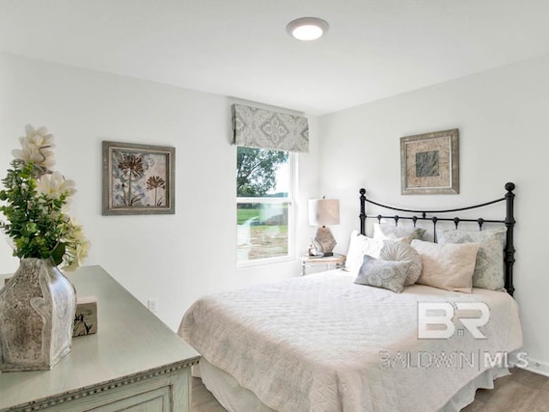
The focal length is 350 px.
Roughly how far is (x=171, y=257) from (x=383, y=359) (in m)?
2.24

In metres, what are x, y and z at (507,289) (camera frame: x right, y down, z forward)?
(1.89, 0.68, 2.87)

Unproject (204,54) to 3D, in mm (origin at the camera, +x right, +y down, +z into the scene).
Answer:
(-521, -1120, 2621)

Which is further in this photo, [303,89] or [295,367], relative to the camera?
[303,89]

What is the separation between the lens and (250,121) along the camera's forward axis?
381cm

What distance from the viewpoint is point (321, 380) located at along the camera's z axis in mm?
1590

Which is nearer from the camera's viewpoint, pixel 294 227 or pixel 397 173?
pixel 397 173

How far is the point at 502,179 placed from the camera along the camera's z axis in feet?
9.62

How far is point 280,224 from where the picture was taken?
14.1 ft

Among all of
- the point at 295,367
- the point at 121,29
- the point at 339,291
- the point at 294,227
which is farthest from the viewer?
the point at 294,227

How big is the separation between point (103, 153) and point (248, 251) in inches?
71.2

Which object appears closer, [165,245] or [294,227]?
[165,245]

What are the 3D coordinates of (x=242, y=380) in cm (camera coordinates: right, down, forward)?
(-18, 99, 201)

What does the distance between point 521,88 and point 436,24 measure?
1160 millimetres

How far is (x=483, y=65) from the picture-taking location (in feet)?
9.43

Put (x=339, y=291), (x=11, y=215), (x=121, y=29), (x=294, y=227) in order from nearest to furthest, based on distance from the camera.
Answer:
(x=11, y=215) → (x=121, y=29) → (x=339, y=291) → (x=294, y=227)

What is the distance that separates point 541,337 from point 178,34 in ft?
11.3

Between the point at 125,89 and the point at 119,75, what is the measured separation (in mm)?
119

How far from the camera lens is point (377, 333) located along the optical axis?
1.95 meters

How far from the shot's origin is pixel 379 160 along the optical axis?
3847 millimetres

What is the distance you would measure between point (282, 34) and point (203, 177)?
170 centimetres

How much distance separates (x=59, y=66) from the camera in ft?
9.22

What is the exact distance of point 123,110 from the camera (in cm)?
310
